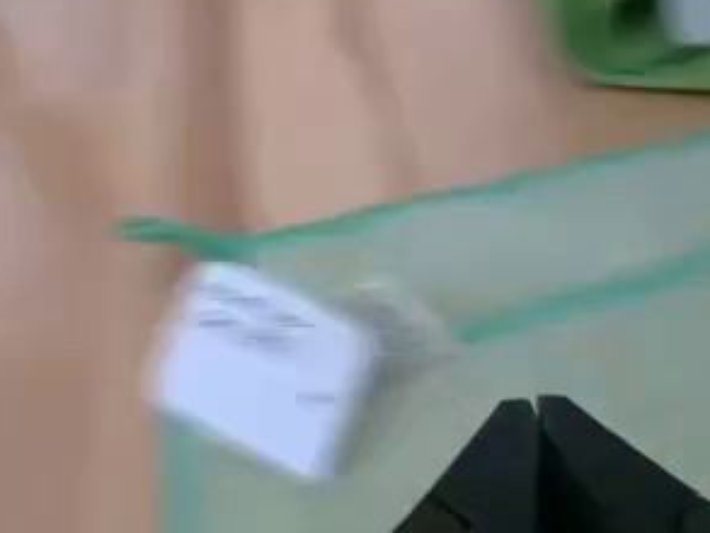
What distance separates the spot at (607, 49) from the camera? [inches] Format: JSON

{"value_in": 8.8}

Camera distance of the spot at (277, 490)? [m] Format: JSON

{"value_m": 0.172}

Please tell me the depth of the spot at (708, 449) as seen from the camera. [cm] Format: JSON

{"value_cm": 14.9}

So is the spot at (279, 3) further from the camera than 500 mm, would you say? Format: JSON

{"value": false}

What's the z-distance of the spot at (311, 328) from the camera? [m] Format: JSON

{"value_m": 0.181}

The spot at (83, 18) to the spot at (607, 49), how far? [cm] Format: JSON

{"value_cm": 21.7}

